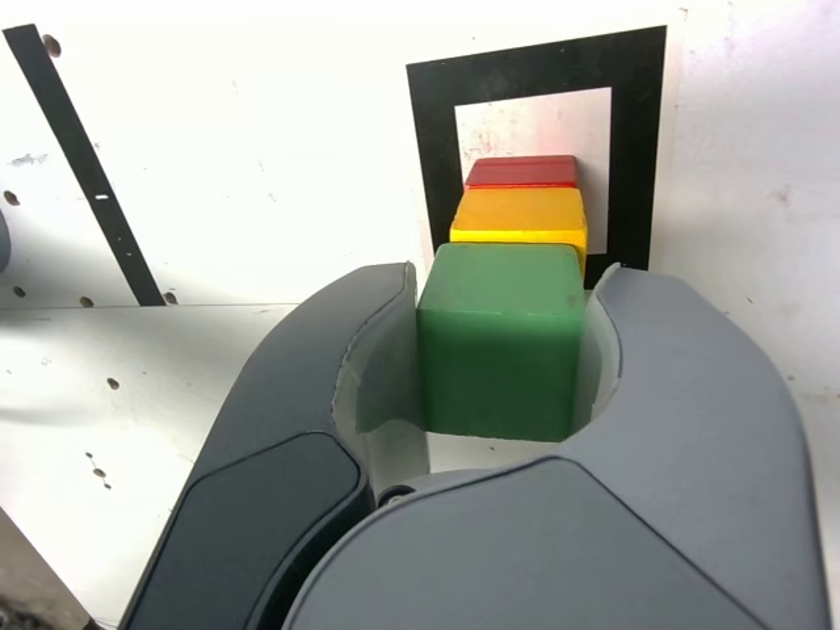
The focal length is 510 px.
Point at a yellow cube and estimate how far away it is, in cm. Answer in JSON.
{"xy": [494, 215], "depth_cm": 15.9}
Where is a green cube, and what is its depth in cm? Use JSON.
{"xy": [500, 311], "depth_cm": 11.1}
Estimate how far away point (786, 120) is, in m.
0.188
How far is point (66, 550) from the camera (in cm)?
51.5
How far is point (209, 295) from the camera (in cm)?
29.5
